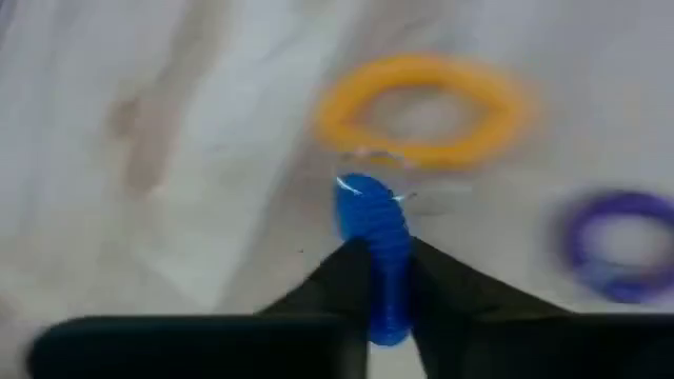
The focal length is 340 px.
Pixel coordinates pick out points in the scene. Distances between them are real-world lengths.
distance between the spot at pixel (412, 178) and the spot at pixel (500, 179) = 31 mm
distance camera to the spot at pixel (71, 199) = 107 mm
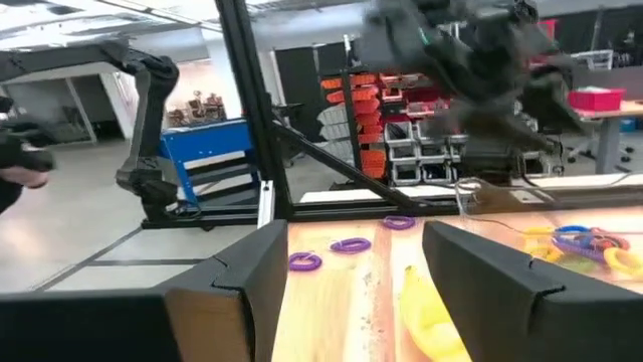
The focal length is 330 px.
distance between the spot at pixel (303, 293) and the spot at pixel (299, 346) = 100 mm
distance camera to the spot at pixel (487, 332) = 72 mm
